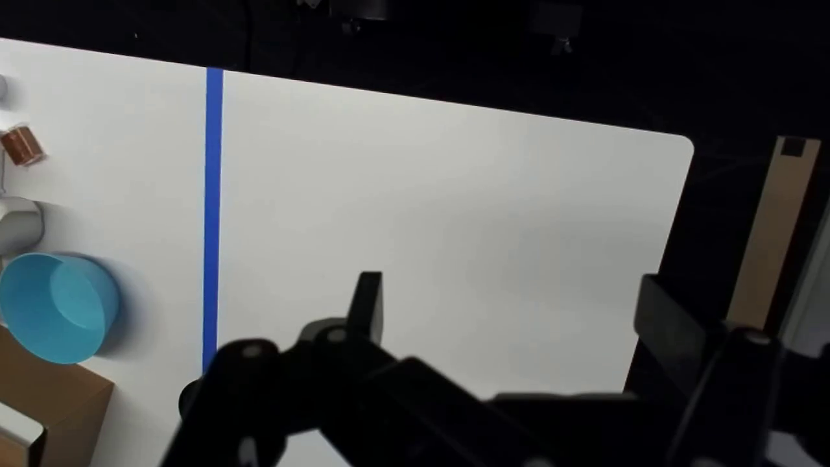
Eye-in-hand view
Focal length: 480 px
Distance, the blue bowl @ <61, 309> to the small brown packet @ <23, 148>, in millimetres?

Approximately 256 mm.

